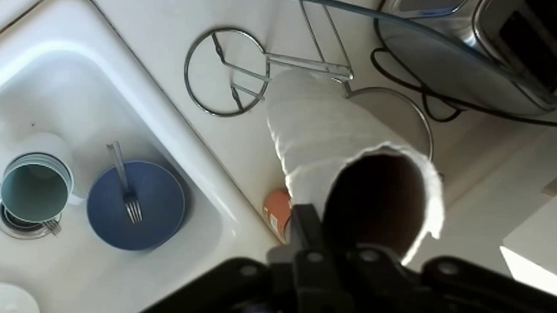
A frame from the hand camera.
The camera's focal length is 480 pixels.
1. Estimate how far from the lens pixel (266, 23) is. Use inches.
about 27.3 inches
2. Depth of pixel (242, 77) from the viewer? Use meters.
about 0.703 meters
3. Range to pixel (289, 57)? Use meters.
about 0.720 meters
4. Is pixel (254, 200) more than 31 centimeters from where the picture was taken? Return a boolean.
true
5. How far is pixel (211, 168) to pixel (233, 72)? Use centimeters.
about 14.6 centimeters
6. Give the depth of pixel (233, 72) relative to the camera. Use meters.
about 0.695 meters
